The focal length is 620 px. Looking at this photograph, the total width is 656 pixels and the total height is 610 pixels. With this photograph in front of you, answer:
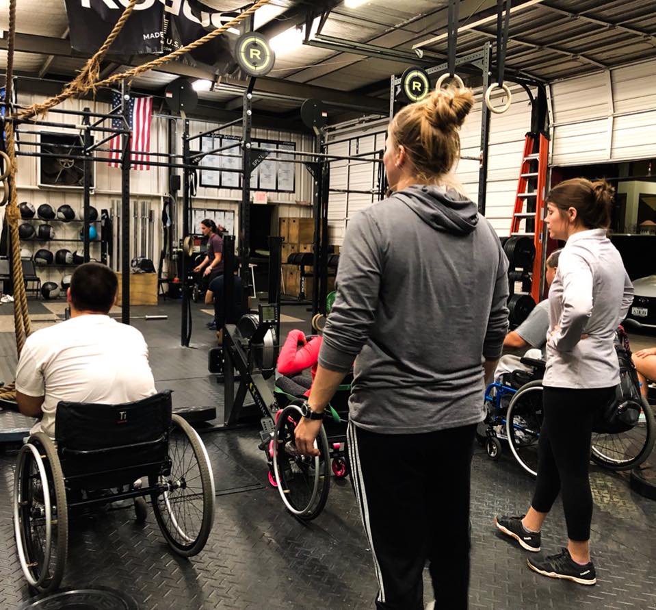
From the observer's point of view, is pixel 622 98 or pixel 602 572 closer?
pixel 602 572

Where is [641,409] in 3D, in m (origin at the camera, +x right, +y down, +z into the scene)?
(1.32, 0.44, 2.62)

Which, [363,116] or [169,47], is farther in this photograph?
[363,116]

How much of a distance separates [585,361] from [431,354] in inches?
39.4

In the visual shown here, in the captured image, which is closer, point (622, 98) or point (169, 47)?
point (169, 47)

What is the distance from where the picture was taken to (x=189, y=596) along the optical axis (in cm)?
208

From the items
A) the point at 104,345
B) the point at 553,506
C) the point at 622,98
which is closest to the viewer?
the point at 104,345

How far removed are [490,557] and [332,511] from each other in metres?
0.72

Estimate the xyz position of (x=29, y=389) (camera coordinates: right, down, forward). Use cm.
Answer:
(-102, 29, 211)

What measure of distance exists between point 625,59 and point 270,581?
803 cm

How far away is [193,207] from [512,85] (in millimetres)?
6478

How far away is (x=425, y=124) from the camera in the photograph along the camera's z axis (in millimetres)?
1278

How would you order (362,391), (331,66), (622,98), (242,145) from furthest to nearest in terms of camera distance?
(331,66) > (622,98) > (242,145) > (362,391)

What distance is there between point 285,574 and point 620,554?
4.37ft

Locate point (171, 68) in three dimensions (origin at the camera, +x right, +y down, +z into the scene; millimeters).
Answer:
(-2143, -3237, 8461)

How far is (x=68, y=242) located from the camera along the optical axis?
37.1ft

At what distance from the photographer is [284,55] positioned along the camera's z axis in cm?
921

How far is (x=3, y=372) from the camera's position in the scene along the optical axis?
16.1ft

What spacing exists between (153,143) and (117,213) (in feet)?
5.22

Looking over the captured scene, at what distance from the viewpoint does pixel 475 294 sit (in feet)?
4.40

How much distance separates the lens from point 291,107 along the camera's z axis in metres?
12.6

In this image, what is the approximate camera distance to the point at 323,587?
215cm

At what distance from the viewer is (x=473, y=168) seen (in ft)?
32.3
